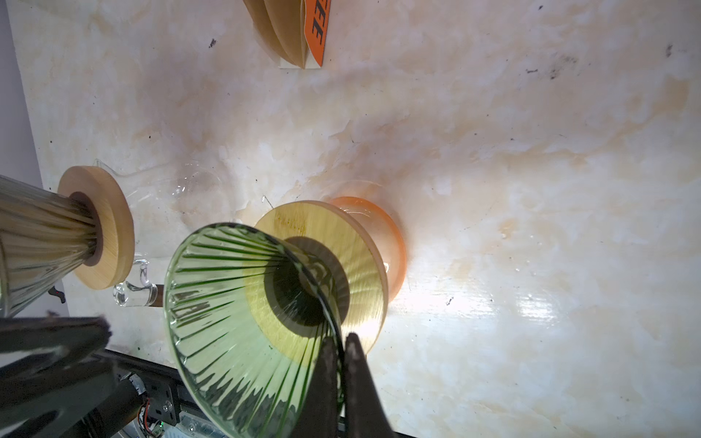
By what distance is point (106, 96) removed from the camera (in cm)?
38.6

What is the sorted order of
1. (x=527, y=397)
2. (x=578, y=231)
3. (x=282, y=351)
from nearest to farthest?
(x=282, y=351), (x=578, y=231), (x=527, y=397)

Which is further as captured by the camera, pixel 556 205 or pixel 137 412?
pixel 137 412

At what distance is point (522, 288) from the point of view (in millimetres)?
190

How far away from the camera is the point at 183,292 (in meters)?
0.12

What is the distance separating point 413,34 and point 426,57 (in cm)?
2.2

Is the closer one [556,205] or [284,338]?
[284,338]

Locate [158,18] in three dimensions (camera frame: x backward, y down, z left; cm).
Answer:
(-31.8, -23.0, 23.7)

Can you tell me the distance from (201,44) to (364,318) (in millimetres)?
340

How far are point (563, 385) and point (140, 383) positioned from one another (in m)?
0.57

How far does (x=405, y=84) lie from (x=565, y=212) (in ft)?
0.49

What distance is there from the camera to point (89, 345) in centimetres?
11.0

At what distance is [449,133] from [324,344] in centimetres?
17.7

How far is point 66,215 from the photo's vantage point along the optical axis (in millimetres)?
182

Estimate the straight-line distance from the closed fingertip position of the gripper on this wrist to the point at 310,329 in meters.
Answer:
0.06

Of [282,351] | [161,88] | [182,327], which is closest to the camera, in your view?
[182,327]

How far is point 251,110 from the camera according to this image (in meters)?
0.28

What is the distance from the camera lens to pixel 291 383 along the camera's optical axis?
13.2cm

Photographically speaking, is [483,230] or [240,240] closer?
[240,240]

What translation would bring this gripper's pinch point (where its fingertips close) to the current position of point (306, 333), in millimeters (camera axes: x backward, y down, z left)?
(-55, 21, 20)

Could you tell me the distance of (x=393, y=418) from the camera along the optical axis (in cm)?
24.8

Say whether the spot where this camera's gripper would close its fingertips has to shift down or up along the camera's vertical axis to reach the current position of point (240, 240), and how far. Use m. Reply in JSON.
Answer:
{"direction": "up", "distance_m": 0.035}

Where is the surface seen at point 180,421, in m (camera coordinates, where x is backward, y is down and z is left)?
(-0.392, 0.321, 0.256)

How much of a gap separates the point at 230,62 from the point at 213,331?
0.27 m

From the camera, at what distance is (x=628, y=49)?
0.15 m

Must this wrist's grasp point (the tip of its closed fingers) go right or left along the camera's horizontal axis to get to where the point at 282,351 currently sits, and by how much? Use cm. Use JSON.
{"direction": "left", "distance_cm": 3.3}

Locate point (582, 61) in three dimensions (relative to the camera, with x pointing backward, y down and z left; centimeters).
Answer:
(-16.2, -9.1, -16.0)
